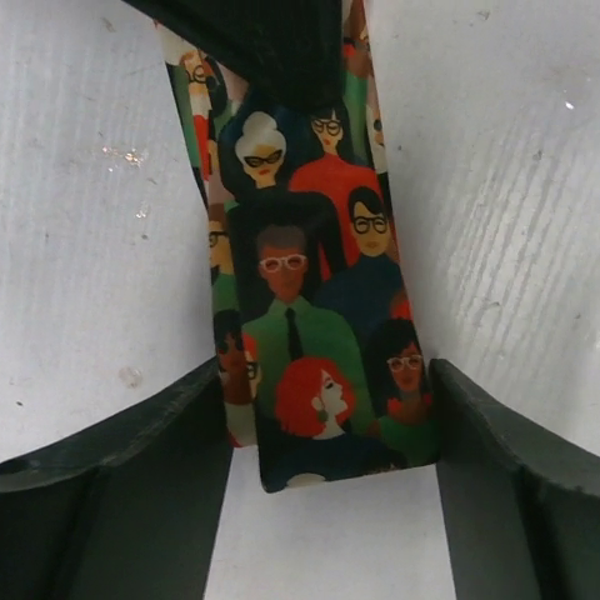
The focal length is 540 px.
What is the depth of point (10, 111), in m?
0.14
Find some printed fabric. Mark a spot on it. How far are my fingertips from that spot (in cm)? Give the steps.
Where the fingertips would meet: pixel (332, 368), depth ~ 14.9 cm
Printed fabric: pixel (321, 365), depth ~ 12.1 cm
Ahead = object depth - fingertip depth = 12.1 - 14.9 = -2.8 cm
Right of the fingertips ~ -0.1 cm
Down from the fingertips ~ -0.4 cm
Total distance = sqrt(ahead**2 + right**2 + down**2) = sqrt((-2.8)**2 + (-0.1)**2 + (-0.4)**2) = 2.8 cm
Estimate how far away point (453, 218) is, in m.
0.14
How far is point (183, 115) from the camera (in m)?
0.13
